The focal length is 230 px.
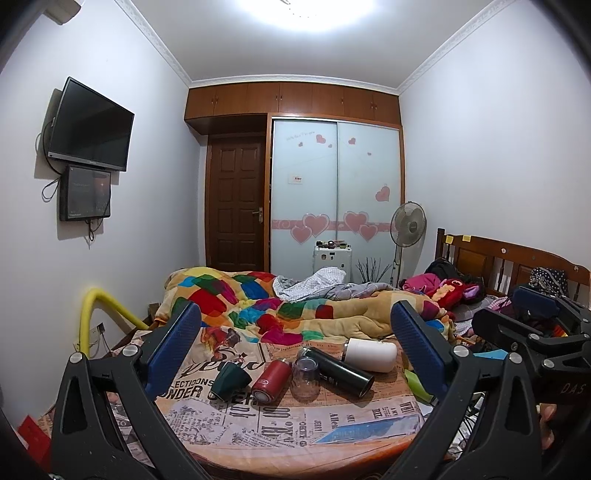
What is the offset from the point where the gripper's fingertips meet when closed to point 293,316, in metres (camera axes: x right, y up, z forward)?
(-0.009, -0.325, 0.867)

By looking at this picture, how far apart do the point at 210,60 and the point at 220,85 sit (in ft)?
1.527

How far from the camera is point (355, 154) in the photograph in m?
2.311

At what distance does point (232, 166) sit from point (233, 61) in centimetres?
143.9

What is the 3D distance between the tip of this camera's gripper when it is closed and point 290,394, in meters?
0.452

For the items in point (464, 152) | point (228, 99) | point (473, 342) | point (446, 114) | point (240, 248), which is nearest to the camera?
point (473, 342)

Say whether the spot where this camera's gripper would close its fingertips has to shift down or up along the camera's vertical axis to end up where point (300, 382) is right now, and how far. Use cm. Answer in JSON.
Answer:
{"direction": "down", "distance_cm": 28.7}

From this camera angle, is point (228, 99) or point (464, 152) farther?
point (228, 99)

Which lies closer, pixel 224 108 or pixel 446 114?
pixel 446 114

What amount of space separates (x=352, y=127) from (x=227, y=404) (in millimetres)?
2593

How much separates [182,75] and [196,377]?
8.835 feet

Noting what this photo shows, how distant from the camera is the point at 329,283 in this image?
121.1 cm

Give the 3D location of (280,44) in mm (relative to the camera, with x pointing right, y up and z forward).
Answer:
(-136, 1760, 1508)

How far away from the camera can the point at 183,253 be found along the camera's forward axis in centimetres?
247.8

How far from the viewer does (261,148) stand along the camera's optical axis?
286.5cm

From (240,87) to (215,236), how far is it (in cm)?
197.3

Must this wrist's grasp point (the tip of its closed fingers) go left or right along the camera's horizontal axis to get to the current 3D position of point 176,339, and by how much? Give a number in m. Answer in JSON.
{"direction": "left", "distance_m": 0.051}

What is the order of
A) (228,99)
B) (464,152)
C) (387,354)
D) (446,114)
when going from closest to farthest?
(387,354) → (464,152) → (446,114) → (228,99)

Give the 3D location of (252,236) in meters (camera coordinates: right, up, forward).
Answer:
(-0.569, 0.025, 3.009)

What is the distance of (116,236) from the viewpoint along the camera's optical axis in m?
1.238

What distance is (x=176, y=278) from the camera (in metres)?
1.105

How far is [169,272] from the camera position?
6.856 ft

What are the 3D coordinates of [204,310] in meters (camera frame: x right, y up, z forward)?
(-0.381, -0.303, 0.859)

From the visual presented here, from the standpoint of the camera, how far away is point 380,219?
7.882 feet

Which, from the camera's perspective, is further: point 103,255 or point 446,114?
point 446,114

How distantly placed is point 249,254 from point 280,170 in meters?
1.265

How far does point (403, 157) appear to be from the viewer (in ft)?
7.557
